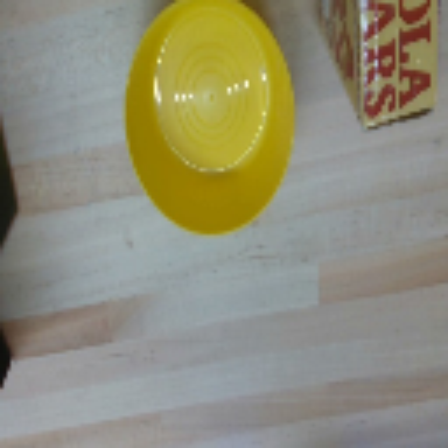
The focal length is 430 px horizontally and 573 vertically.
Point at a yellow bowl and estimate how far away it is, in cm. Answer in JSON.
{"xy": [218, 155], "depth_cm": 32.7}
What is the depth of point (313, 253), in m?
0.356
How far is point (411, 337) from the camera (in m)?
0.387
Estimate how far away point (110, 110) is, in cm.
31.5
